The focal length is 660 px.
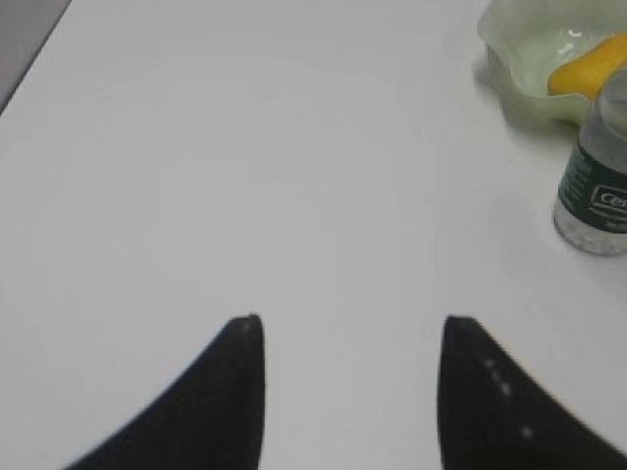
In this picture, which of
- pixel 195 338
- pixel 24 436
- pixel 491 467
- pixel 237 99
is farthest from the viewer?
pixel 237 99

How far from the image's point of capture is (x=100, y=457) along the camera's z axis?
7.8 cm

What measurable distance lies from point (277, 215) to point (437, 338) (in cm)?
13.9

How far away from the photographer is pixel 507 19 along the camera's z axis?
0.563 metres

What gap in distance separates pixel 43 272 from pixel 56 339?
0.053 metres

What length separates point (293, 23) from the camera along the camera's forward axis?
618 mm

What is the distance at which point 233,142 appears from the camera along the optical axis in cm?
51.1

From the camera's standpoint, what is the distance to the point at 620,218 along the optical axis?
0.410 metres

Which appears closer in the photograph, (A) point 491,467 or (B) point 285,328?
(A) point 491,467

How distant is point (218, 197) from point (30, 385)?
6.59 inches

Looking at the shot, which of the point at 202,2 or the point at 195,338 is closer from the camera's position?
the point at 195,338

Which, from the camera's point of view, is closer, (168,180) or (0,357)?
(0,357)

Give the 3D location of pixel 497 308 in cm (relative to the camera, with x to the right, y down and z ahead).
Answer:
(11.5, 4.6, 41.6)

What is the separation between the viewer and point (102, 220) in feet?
1.511

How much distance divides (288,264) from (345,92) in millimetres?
185

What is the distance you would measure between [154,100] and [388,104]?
19.2cm

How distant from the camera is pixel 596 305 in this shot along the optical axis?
1.371 ft

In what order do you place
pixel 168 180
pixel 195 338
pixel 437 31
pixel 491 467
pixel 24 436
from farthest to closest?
pixel 437 31
pixel 168 180
pixel 195 338
pixel 24 436
pixel 491 467

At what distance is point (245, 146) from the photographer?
0.509 metres

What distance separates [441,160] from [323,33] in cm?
19.1

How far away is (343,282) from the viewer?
42.8 centimetres

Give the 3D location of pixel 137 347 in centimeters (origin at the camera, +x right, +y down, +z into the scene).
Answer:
(-10.3, 6.5, 39.9)

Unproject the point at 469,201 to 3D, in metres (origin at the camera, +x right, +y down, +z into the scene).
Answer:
(0.112, -0.024, 0.473)
